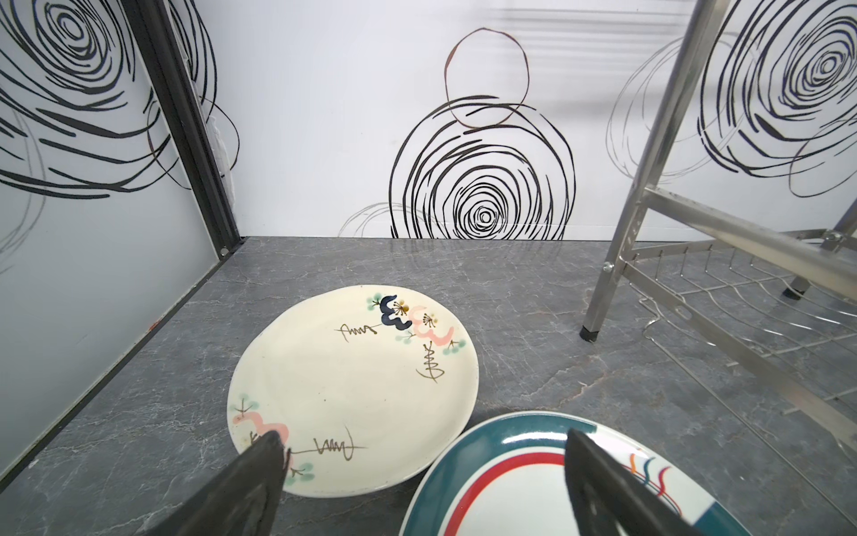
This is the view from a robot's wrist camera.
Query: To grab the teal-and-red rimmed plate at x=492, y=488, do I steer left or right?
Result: Right, judging by the image.
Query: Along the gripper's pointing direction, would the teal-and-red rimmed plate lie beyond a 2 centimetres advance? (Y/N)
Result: Y.
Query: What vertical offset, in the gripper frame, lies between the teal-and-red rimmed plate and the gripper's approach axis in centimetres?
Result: Looks like 11.3 centimetres down.
